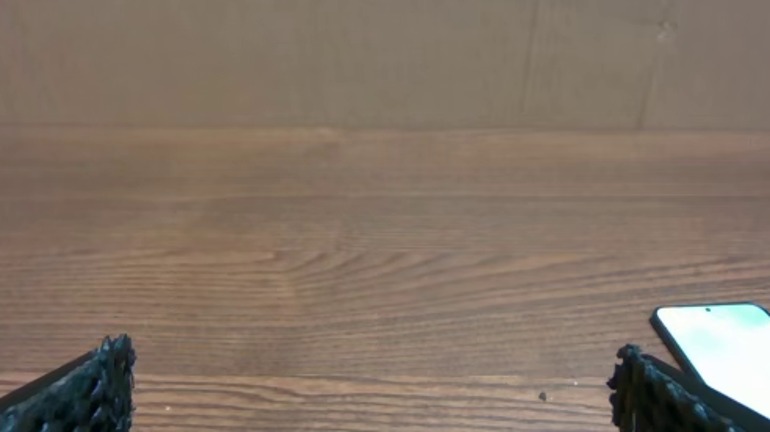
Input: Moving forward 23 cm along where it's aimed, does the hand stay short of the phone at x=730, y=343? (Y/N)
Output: N
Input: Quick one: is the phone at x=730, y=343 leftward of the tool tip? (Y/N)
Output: N
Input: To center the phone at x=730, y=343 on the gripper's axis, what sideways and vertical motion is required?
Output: 21.9 cm right, 14.9 cm down
